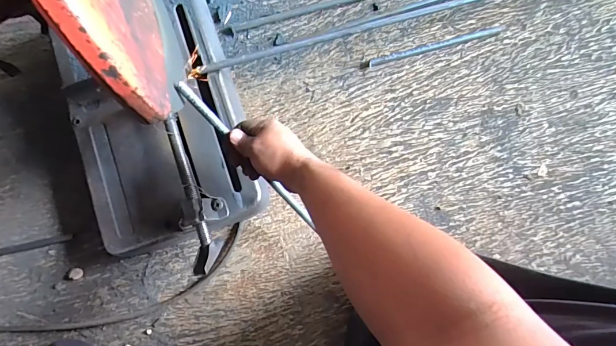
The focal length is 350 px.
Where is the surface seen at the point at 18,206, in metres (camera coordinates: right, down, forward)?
(-0.498, 0.058, 0.602)

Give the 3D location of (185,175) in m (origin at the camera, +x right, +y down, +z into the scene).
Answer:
(-0.177, 0.004, 0.506)

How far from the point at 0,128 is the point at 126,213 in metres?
0.314

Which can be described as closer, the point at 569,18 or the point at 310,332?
the point at 310,332

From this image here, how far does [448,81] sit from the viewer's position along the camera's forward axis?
0.628 meters

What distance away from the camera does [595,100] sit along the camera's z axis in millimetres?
618

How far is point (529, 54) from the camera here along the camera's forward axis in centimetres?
63.2

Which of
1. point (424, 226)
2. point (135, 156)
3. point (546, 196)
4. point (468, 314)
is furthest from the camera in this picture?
point (546, 196)

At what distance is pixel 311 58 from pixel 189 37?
0.691 feet

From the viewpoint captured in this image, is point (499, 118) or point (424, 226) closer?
point (424, 226)

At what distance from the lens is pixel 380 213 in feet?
0.946

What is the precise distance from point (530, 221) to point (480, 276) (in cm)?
45.1

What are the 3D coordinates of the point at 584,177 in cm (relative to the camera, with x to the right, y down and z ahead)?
(47.2, 0.8, 59.9)

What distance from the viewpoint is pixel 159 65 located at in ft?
0.962

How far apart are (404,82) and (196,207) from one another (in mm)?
416

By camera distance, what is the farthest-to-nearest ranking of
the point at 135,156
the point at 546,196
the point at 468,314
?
the point at 546,196 → the point at 135,156 → the point at 468,314

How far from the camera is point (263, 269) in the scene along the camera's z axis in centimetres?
58.7

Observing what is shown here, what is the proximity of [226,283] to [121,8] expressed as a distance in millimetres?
449

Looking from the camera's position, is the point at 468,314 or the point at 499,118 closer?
the point at 468,314

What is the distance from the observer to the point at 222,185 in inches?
21.17

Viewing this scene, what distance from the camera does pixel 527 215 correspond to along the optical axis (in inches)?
23.34

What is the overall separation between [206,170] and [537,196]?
0.555 meters

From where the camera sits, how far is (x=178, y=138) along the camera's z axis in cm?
51.4
